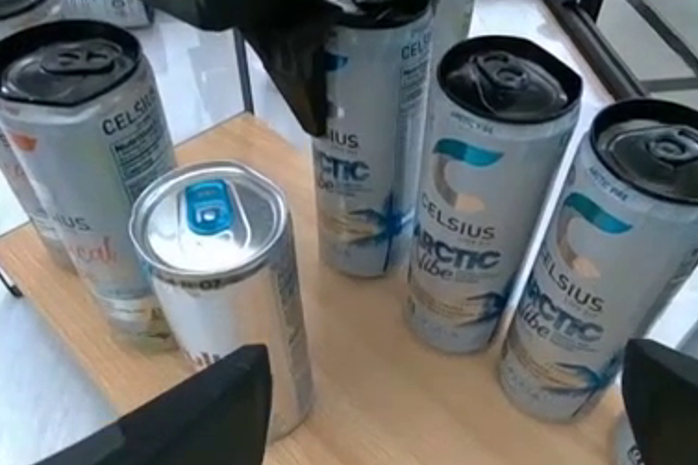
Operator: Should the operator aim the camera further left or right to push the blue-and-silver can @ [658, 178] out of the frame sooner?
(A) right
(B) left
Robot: B
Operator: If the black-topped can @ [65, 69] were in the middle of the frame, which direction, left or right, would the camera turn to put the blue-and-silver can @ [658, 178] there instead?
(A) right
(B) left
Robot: A
